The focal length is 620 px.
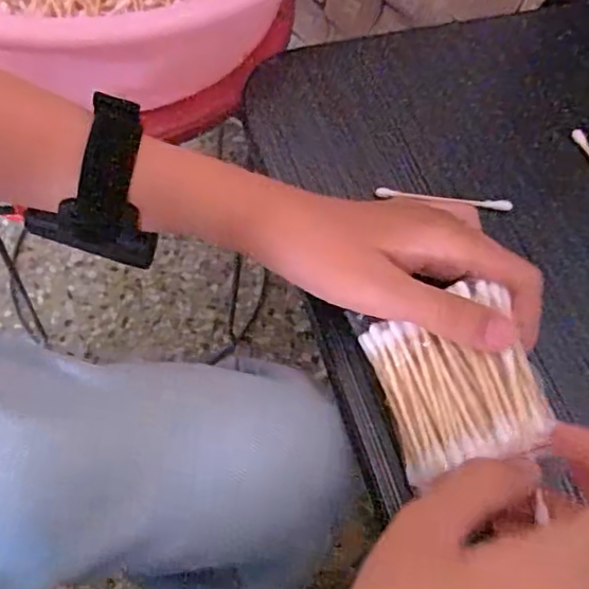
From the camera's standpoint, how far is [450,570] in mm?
199

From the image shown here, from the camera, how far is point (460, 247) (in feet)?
0.89

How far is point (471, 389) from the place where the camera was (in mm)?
263

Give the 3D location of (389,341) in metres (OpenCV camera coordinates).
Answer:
(0.038, 0.022, 0.277)

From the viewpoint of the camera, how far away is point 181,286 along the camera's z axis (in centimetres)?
84.9

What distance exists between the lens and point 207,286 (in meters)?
0.86

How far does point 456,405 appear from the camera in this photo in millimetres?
265

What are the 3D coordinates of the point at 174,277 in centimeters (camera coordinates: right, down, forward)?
(-17.5, -2.1, 85.2)

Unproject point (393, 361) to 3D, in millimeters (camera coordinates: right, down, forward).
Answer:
(40, 31, 277)

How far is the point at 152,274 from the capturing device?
0.84 m

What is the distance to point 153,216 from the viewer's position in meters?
0.28

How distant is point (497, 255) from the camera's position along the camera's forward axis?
277 millimetres
